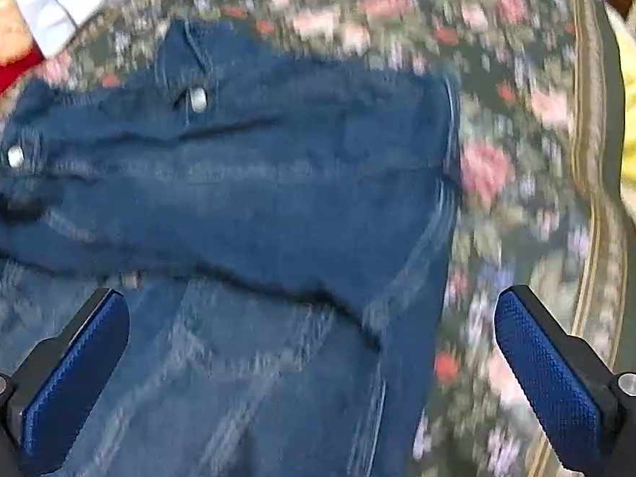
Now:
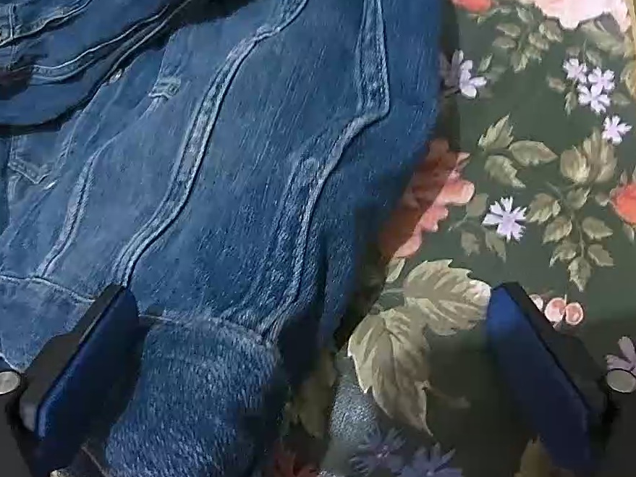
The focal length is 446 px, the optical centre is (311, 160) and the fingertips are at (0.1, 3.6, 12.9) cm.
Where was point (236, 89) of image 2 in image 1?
[261, 413]
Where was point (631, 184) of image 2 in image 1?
out of view
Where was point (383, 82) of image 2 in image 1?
[371, 462]
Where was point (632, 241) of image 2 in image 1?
out of view
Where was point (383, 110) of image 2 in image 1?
out of view
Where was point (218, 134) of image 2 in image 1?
[243, 446]
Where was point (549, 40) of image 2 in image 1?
[486, 413]
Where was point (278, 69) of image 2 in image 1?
[295, 407]
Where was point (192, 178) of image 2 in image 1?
[219, 470]
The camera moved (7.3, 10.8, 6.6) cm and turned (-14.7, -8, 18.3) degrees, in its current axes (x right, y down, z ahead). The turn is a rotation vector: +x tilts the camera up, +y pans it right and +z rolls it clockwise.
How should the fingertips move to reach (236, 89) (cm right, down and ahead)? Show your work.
Match in image 1: (261, 413)
Lens distortion: too large to triangulate
Depth by eye: about 18.5 cm
Right of the camera = (x - centre x) * depth / focal length = (236 - 311) * 18.5 / 446 = -3.1 cm
Down from the camera = (y - centre y) * depth / focal length = (89 - 160) * 18.5 / 446 = -2.9 cm
From the fingertips = (right, down, depth) - fingertips = (-3.1, -2.9, 18.5) - (0.1, 3.6, 12.9) = (-3.2, -6.5, 5.6) cm
Is that point where the fingertips would close? no
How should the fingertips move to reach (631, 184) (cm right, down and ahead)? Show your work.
Match in image 1: out of view, so can't triangulate
Depth by eye: about 13.4 cm
Right of the camera: about 11.9 cm
Down from the camera: about 0.9 cm
From the fingertips = (right, down, depth) - fingertips = (11.9, 0.9, 13.4) - (0.1, 3.6, 12.9) = (11.8, -2.7, 0.5) cm
Is that point where the fingertips would close? no
